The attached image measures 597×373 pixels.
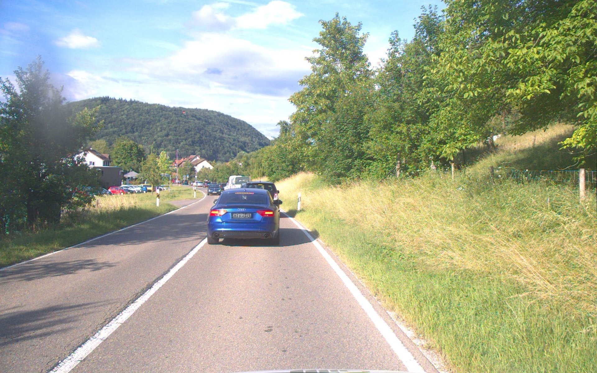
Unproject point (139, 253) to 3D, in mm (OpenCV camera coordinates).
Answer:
(-3537, 1445, 10833)

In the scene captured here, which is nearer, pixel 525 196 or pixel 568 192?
pixel 568 192

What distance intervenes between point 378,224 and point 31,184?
1053 cm

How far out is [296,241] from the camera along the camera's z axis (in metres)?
13.8

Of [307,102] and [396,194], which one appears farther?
[307,102]

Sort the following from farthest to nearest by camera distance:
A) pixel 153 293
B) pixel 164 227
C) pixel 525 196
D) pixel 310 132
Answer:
pixel 310 132 > pixel 164 227 > pixel 525 196 > pixel 153 293

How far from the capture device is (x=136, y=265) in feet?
30.7

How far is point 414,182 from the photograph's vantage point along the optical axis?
21.2 m

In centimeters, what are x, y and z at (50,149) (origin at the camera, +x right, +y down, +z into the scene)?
(-830, -106, 1650)

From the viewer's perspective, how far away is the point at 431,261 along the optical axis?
9.23 m

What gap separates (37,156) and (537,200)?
14418 mm

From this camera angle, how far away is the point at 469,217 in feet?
40.4

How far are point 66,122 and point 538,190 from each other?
14050 mm

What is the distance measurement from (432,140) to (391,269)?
46.4 feet

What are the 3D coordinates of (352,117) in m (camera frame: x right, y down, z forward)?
(3.33, -4.29, 34.23)

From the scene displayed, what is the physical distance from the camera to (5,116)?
644 inches

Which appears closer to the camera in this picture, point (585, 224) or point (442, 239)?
point (585, 224)

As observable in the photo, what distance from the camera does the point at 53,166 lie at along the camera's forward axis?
15.9 m

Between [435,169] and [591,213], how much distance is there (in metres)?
10.7

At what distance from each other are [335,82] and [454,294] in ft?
117

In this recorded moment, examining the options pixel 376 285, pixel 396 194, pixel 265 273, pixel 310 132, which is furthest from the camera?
pixel 310 132

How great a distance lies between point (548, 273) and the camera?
608 cm

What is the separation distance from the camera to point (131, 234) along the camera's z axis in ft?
48.7
